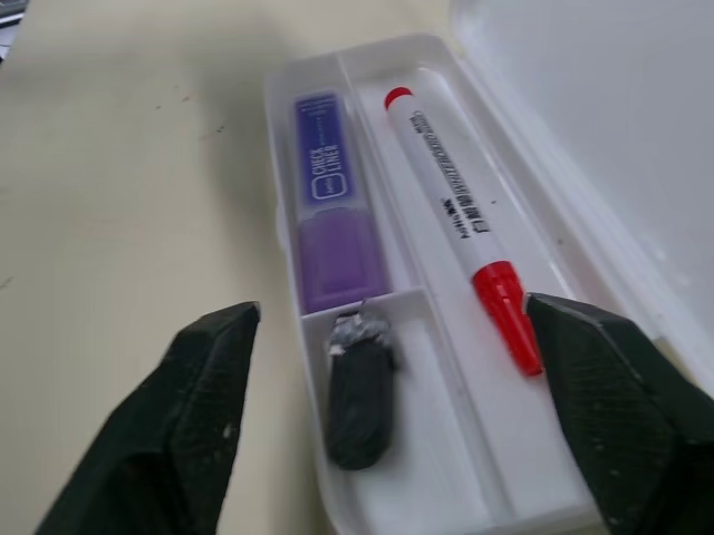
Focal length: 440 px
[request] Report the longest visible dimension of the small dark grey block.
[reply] Approx. 4.2 cm.
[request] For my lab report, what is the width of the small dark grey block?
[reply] Approx. 1.7 cm.
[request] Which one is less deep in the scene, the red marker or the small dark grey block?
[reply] The small dark grey block.
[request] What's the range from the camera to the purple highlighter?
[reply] Approx. 15.5 cm.
